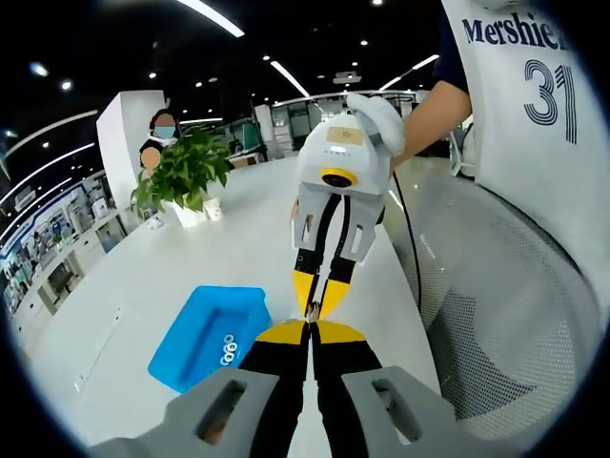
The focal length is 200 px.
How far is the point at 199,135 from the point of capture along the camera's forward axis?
0.56 metres

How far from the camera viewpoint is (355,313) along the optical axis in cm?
25.3

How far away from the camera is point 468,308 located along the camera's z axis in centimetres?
19.9

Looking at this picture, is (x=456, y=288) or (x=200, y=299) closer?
(x=456, y=288)

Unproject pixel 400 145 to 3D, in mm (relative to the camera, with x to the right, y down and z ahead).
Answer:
(66, -60, 124)

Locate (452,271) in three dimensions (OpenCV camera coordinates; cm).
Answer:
(21.6, 6.3, 24.1)

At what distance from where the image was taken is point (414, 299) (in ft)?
0.82

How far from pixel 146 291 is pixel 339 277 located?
0.46 m

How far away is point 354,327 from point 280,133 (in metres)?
5.48

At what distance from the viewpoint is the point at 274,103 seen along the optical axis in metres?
4.53

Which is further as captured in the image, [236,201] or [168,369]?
[236,201]

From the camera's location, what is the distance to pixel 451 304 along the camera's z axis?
0.22 meters

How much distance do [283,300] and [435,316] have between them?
0.751 ft

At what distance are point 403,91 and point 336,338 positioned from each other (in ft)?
21.27

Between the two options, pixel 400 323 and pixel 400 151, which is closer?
pixel 400 151

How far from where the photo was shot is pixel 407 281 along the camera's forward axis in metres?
0.28

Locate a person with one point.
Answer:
(534,123)

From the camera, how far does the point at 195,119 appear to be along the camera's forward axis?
155.69 inches
